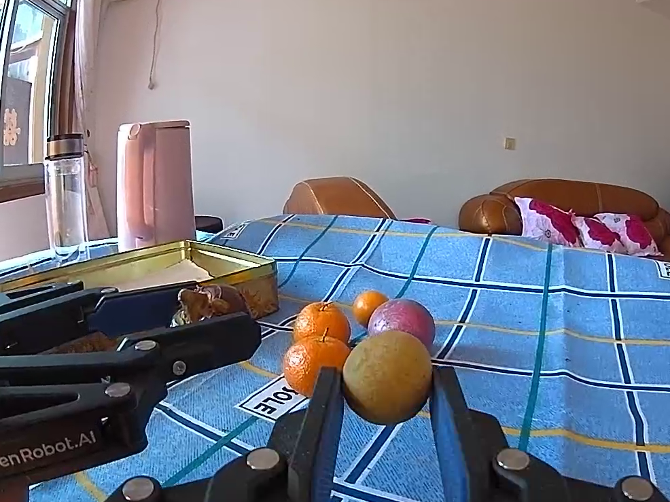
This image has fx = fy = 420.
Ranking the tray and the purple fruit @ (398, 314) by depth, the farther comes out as the tray.
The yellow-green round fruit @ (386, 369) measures 24 mm across.
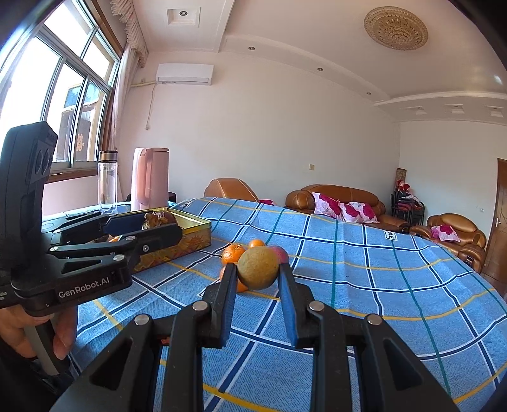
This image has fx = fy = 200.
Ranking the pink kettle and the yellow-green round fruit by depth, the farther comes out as the pink kettle.
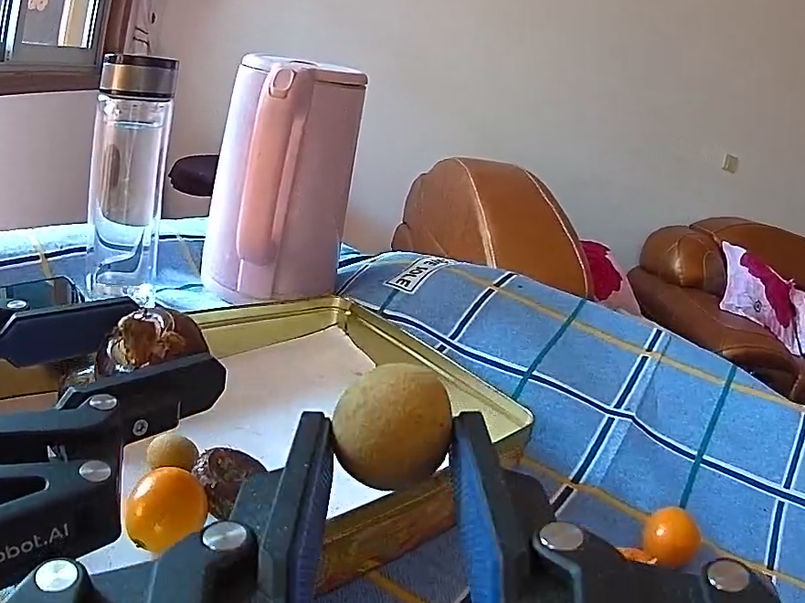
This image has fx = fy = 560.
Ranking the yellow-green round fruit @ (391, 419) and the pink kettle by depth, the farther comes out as the pink kettle.
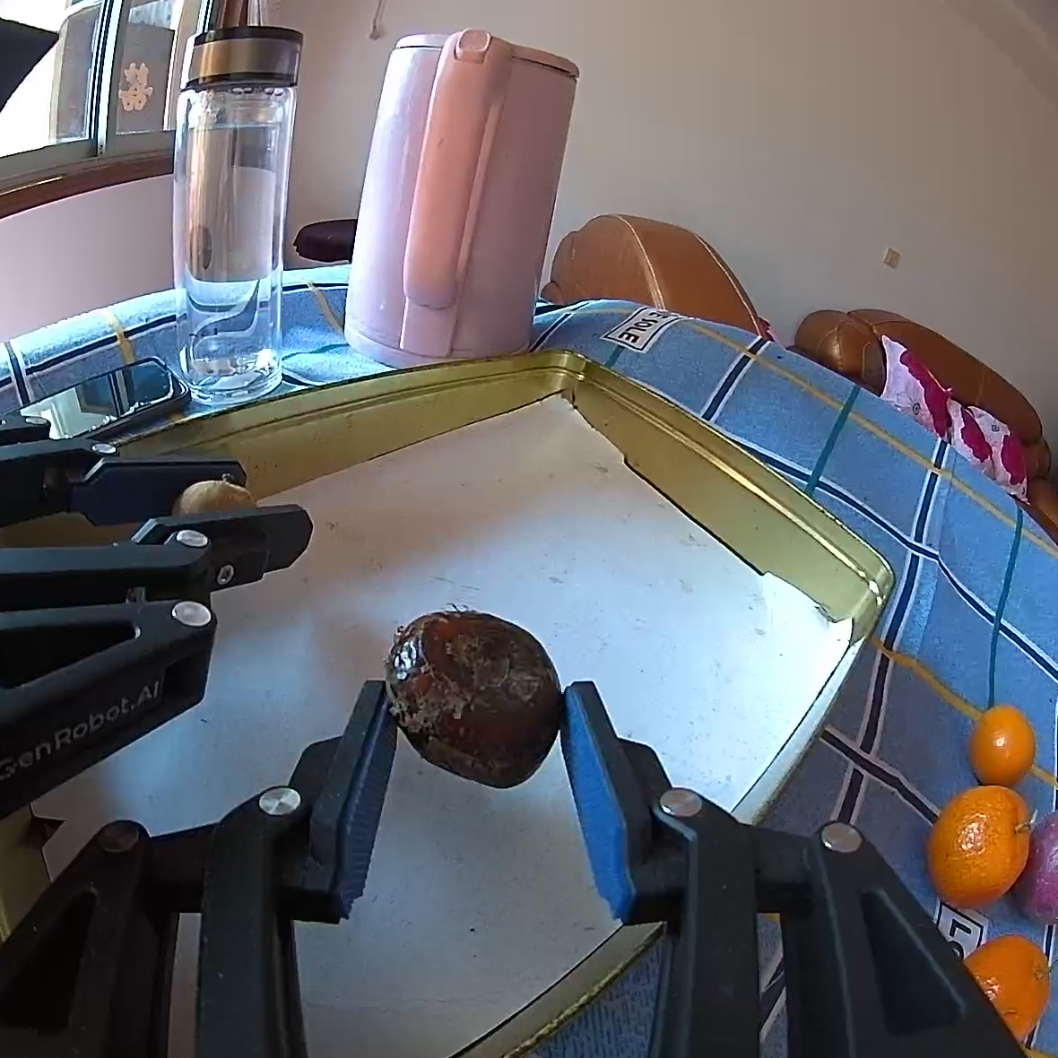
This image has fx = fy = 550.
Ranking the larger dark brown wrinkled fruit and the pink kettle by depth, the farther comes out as the pink kettle.
